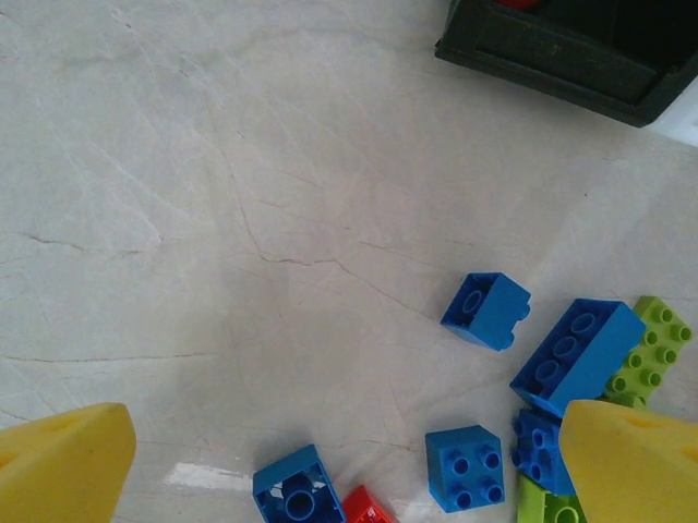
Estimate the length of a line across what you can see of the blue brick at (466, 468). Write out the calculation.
Actual span ~ 3.6 cm
Endpoints: (427, 472), (502, 465)
Apparent span = sqrt((502 - 427)**2 + (472 - 465)**2) = 75 px
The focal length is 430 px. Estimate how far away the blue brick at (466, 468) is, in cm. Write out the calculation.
Depth = focal length * actual span / apparent span = 430 * 3.6 / 75 = 20.6 cm
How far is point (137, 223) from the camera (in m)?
0.20
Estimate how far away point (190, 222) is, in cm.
20.1
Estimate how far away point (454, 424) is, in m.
0.22
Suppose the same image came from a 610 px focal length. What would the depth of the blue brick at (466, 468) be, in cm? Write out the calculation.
Depth = focal length * actual span / apparent span = 610 * 3.6 / 75 = 29.3 cm
